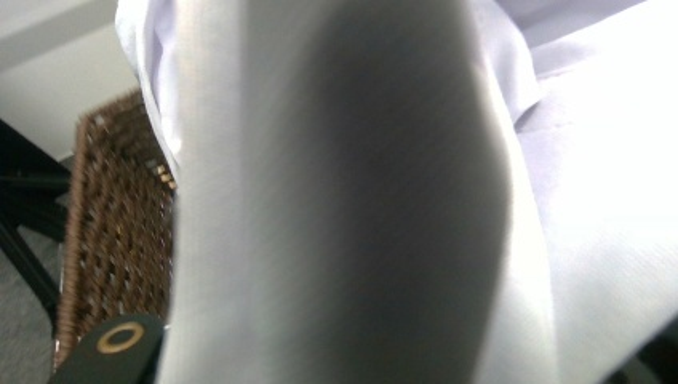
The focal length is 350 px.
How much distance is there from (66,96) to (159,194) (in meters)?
1.24

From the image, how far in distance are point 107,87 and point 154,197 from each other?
1.19 m

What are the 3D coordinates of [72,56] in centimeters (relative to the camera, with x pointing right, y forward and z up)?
(-85.6, 110.5, 43.5)

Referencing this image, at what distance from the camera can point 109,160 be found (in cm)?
24.6

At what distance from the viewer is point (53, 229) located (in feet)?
3.71

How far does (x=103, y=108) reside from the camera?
24.3 cm

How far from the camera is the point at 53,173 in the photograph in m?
1.10

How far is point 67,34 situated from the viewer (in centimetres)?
106.3

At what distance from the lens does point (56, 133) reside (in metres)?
1.26

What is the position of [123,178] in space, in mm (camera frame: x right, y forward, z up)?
(-158, 253, 10)

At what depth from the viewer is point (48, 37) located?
1.05 metres

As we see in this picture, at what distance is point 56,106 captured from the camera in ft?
3.92

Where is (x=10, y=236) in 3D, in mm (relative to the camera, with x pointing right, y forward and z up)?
(-877, 920, -116)

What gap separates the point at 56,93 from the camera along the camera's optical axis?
1.17 metres
